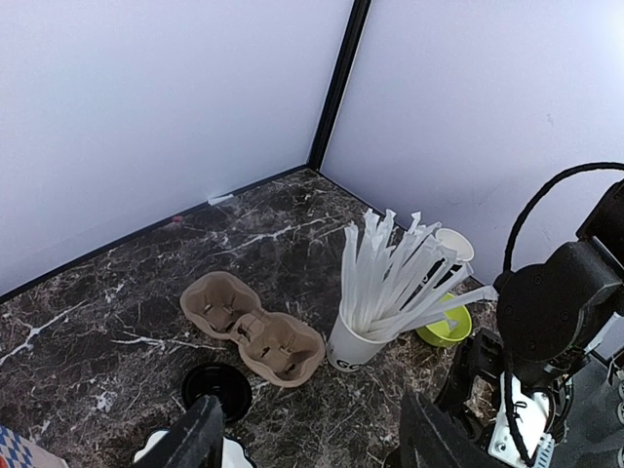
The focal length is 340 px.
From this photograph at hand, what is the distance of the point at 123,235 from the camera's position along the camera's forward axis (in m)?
0.58

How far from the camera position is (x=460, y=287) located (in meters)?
0.68

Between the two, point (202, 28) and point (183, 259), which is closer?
point (202, 28)

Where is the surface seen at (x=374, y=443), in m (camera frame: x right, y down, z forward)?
(0.096, 0.283, 0.389)

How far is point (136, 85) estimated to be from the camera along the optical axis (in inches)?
17.28

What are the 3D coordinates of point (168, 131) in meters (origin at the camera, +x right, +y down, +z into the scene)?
(-0.240, -0.184, 0.538)

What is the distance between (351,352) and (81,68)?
54.0 cm

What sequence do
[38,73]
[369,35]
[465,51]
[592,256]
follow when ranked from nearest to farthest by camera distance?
[592,256], [38,73], [465,51], [369,35]

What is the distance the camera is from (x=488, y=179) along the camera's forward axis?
673 mm

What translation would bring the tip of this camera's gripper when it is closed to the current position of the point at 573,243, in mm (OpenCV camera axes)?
(152, -49, 56)

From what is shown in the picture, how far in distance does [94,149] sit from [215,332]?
339 millimetres

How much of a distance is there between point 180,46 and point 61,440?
591mm

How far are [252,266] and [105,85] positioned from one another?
1.276ft

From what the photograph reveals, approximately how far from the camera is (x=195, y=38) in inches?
18.27

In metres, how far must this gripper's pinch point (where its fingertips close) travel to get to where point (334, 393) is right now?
0.39

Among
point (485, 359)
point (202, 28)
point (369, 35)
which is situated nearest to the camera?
point (485, 359)

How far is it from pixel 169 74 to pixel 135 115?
86 mm

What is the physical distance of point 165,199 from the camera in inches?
24.59

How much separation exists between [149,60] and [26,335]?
45.8 cm

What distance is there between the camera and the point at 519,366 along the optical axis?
0.21 m

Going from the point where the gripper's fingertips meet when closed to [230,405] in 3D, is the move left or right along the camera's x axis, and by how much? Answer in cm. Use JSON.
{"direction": "left", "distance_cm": 9.6}

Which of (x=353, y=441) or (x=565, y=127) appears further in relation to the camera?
(x=565, y=127)

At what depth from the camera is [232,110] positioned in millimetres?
628

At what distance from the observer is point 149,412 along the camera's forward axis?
352mm

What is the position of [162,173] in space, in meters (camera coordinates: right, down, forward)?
(-0.265, -0.116, 0.580)

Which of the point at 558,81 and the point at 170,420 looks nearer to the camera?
the point at 170,420

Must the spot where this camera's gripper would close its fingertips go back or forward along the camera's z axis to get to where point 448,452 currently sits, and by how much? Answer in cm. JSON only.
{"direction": "back", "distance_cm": 3.4}
